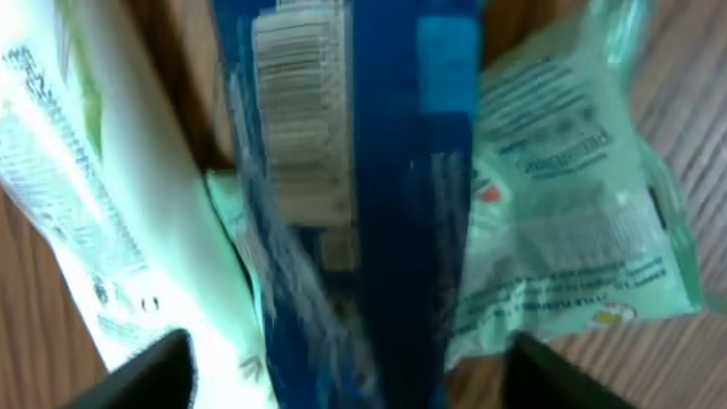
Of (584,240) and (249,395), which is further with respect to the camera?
(249,395)

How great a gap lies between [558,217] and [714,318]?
83mm

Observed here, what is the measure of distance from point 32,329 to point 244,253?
4.32 inches

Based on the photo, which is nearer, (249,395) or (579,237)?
(579,237)

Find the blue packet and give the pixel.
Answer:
(351, 141)

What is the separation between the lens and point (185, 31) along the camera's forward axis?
131 millimetres

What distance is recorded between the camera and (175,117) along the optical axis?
0.431 ft

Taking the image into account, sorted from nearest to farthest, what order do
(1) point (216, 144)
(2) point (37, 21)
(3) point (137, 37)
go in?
(2) point (37, 21)
(3) point (137, 37)
(1) point (216, 144)

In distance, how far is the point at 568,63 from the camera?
3.89 inches

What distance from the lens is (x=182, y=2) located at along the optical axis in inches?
5.05

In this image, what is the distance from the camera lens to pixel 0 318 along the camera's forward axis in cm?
18.4

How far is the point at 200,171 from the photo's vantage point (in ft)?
0.453

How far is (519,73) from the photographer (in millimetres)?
103

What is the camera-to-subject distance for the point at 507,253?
0.111 metres

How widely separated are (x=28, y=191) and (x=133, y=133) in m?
0.031

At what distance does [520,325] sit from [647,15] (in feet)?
0.271

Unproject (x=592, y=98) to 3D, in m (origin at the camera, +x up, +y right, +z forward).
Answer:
(0.022, 0.047, 0.098)

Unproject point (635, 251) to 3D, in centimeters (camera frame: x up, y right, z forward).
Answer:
(-1.0, 5.7, 10.2)
